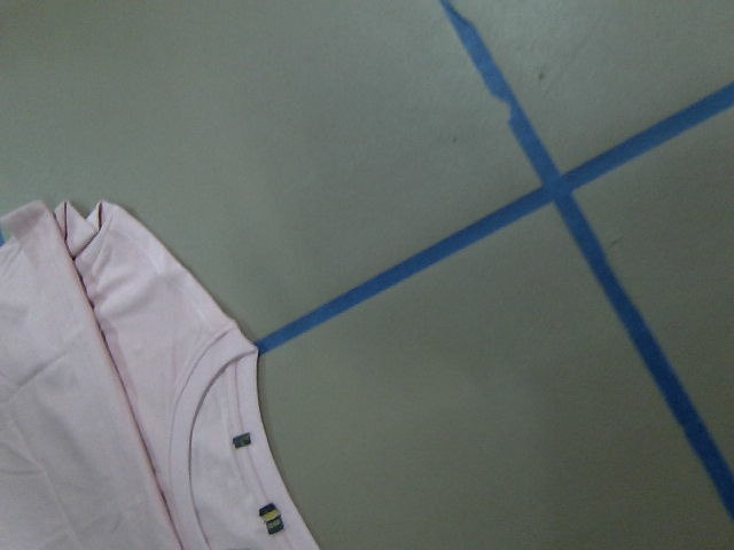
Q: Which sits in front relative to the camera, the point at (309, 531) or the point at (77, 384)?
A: the point at (309, 531)
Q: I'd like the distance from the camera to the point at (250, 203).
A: roughly 34.6 cm
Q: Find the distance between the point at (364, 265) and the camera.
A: roughly 31.5 cm
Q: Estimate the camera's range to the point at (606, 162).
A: roughly 26.6 cm
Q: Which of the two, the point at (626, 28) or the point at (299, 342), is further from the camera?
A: the point at (299, 342)
